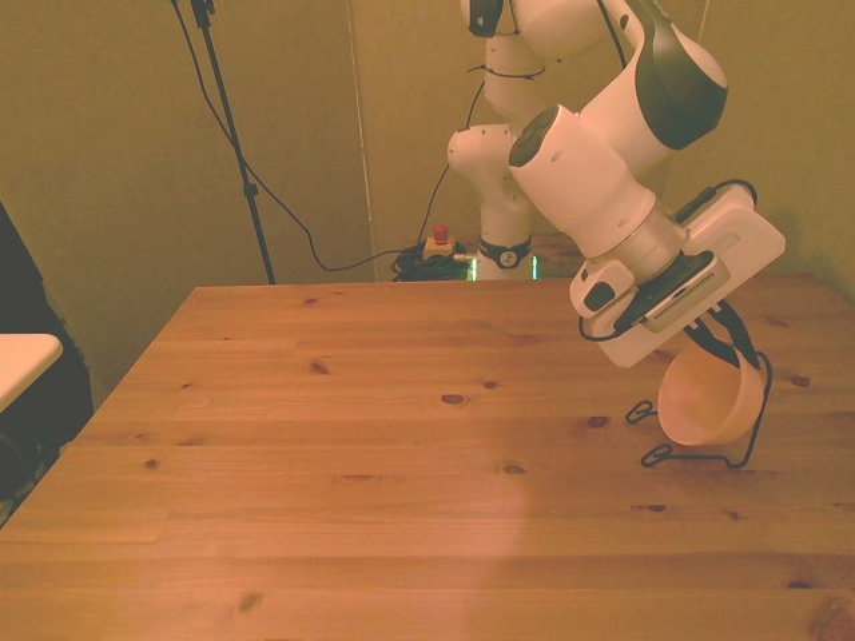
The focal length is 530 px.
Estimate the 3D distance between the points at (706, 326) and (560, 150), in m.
0.24
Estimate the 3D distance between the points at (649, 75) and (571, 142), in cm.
9.6
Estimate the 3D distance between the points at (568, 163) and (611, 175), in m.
0.04
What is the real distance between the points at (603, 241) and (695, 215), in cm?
9.7
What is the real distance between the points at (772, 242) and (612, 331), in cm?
16.6
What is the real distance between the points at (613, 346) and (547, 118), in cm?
24.3
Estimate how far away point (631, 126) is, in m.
0.50
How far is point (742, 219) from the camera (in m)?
0.49
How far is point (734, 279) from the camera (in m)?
0.52
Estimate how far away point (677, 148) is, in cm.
51.3
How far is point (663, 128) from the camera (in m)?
0.49
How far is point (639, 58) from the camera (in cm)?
50.0
